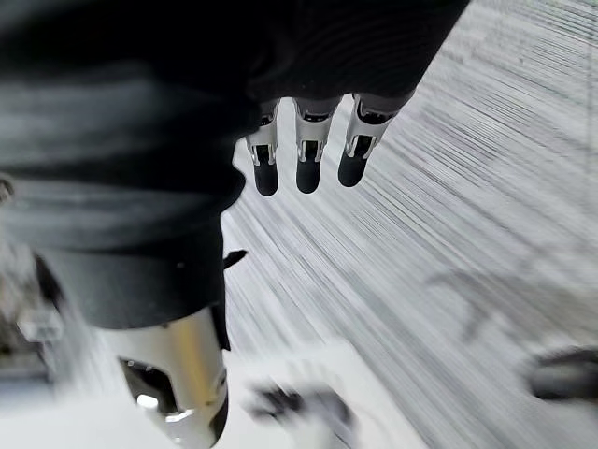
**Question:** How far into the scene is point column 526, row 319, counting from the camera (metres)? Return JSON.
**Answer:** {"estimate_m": 0.462}

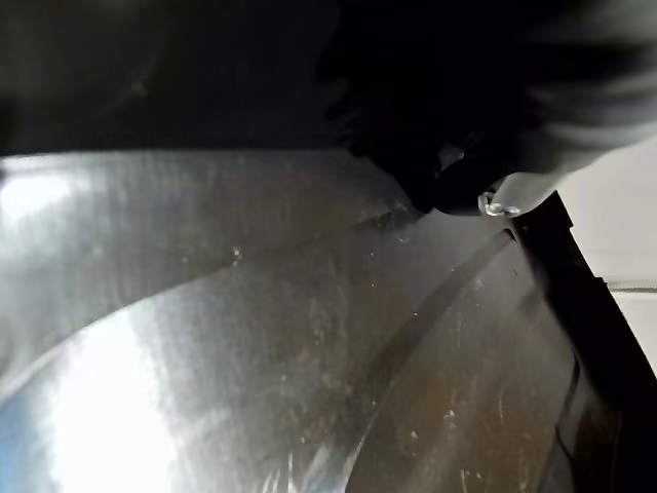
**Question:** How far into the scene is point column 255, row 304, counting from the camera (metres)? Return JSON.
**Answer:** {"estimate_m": 0.066}

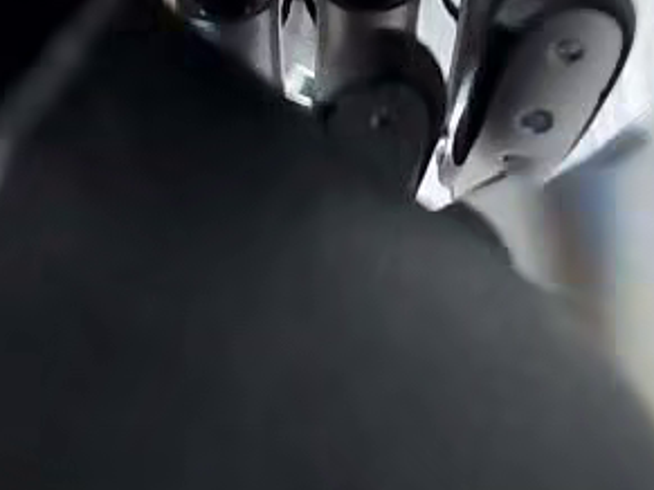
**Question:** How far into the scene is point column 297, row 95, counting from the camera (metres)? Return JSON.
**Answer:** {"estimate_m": 0.094}

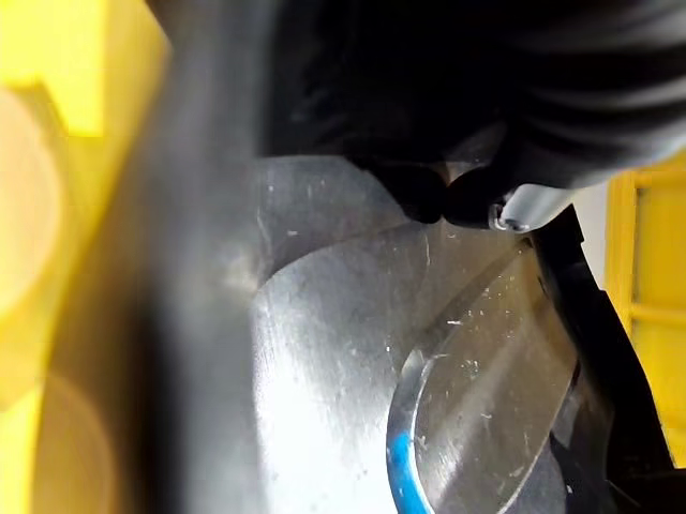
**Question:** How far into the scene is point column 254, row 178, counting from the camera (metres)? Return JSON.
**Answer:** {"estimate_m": 0.067}

